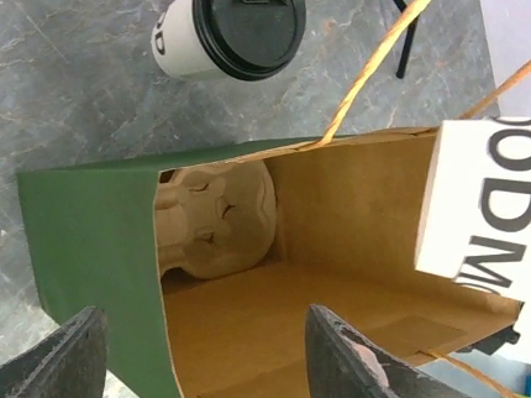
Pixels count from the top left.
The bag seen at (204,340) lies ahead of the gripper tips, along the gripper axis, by 8 centimeters.
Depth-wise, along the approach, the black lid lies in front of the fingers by 28 centimeters.
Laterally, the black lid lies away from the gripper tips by 3 centimeters to the right.
